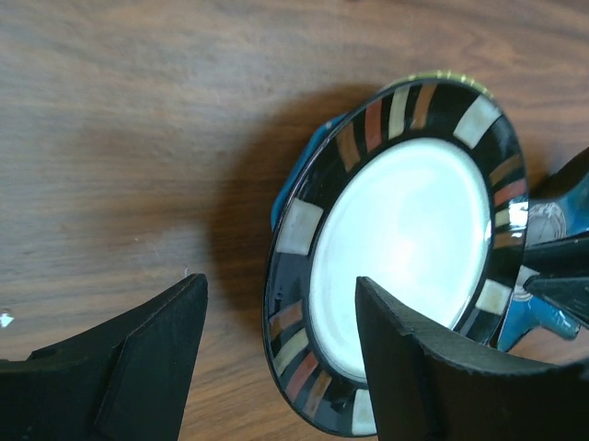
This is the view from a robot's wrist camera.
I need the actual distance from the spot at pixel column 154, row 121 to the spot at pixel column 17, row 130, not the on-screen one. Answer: Measured point to point, the spot at pixel column 154, row 121 and the spot at pixel column 17, row 130 are 6.0cm apart.
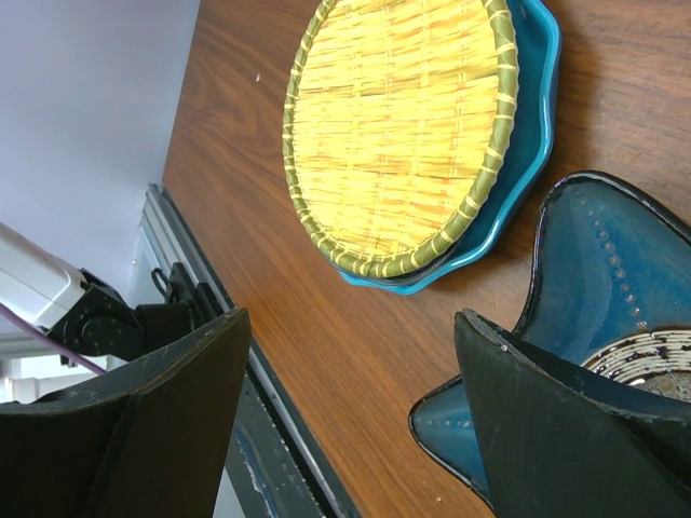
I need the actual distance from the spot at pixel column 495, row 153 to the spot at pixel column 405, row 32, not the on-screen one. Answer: Measured point to point, the spot at pixel column 495, row 153 and the spot at pixel column 405, row 32 are 9.6cm apart.
